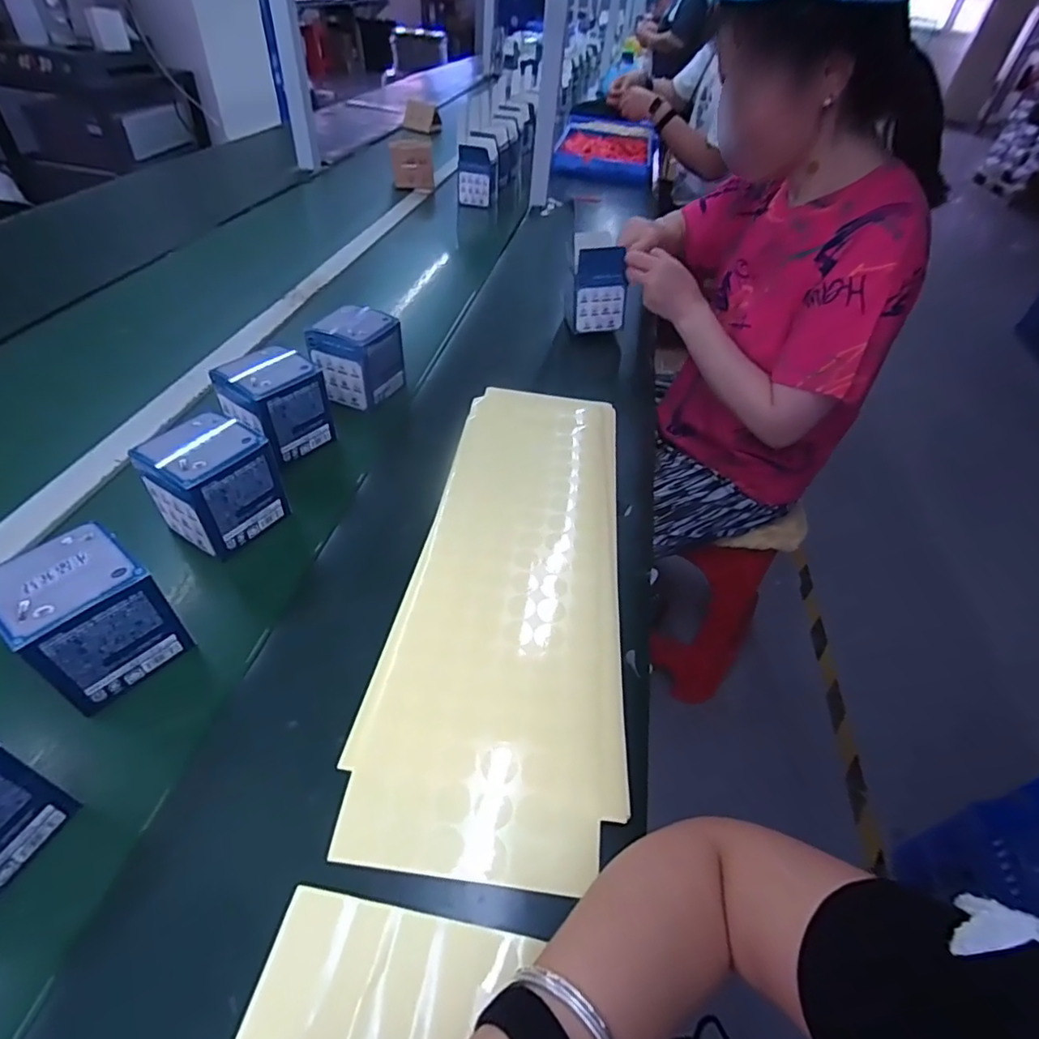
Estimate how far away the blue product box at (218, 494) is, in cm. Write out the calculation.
Edge pixels: (181, 423), (250, 542)
True size: about 12.7 cm
Apparent size = sqrt((250 - 181)^2 + (542 - 423)^2) = 138 px
Focal length: about 540 px
Distance = focal length * true size / apparent size = 540 * 12.7 / 138 = 49.7 cm
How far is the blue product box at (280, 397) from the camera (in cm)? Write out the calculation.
Edge pixels: (255, 351), (299, 458)
True size: about 12.7 cm
Apparent size = sqrt((299 - 255)^2 + (458 - 351)^2) = 116 px
Distance = focal length * true size / apparent size = 540 * 12.7 / 116 = 59.1 cm
